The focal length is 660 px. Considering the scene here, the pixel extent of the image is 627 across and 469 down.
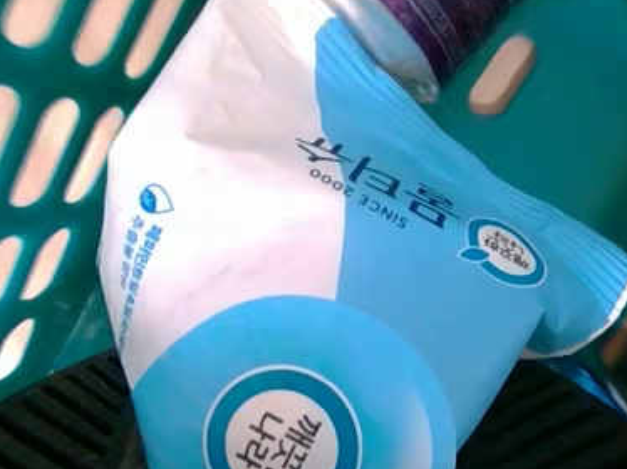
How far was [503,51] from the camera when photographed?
173 mm

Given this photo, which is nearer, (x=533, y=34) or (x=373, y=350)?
(x=373, y=350)

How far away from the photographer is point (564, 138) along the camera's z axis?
0.574 ft

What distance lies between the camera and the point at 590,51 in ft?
0.56

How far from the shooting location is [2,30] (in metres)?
0.11

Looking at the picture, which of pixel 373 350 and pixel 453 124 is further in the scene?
pixel 453 124

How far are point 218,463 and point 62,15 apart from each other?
83 mm

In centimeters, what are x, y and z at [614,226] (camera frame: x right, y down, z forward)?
(8.3, -0.2, 17.7)

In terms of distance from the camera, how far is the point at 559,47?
17.1 centimetres

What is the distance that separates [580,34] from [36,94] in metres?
0.13

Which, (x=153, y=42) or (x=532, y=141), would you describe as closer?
(x=153, y=42)

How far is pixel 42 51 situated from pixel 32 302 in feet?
0.25

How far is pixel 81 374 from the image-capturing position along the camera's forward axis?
0.350ft

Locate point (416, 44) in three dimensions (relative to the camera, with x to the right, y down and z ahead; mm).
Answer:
(19, -34, 121)

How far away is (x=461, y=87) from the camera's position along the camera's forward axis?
17.6cm

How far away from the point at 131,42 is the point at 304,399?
3.64 inches

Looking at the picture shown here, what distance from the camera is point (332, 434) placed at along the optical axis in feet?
0.27

